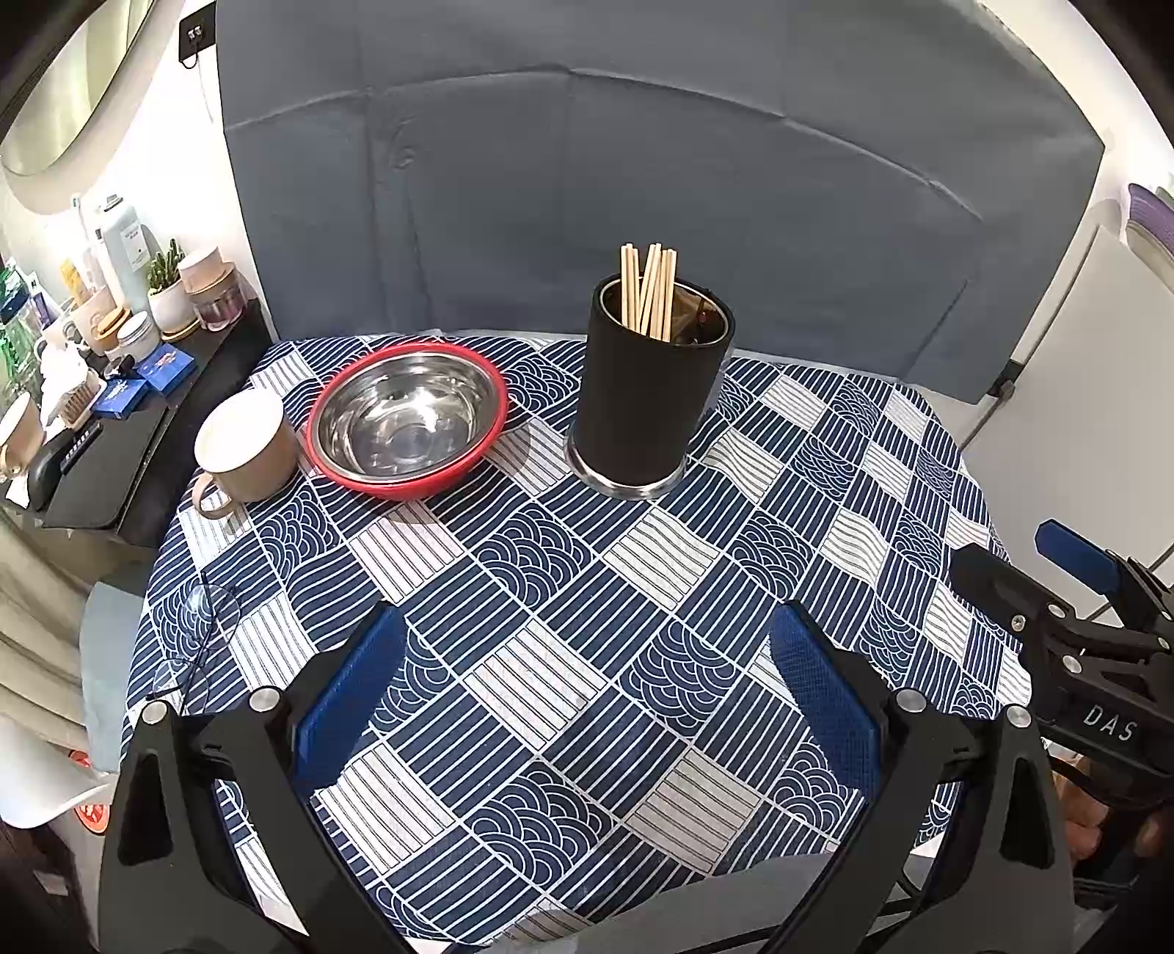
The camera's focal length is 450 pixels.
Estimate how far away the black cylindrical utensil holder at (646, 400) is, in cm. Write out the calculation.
Real span ~ 9.7 cm
Edges: (581, 377), (706, 398)
Span in pixels = sqrt((706 - 581)**2 + (398 - 377)**2) = 127 px
Distance = focal length * real span / span in pixels = 450 * 9.7 / 127 = 34.4 cm
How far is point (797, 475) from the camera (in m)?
0.444
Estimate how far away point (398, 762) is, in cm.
24.1
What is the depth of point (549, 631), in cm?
31.7
